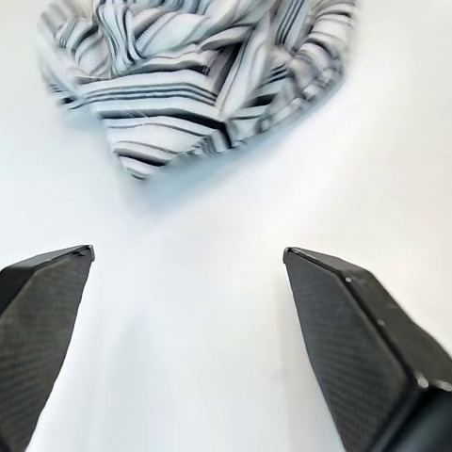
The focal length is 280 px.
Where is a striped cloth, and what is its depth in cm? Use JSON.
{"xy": [183, 77], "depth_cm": 14.8}
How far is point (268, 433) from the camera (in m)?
0.096
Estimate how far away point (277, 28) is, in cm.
15.5
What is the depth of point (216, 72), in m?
0.149
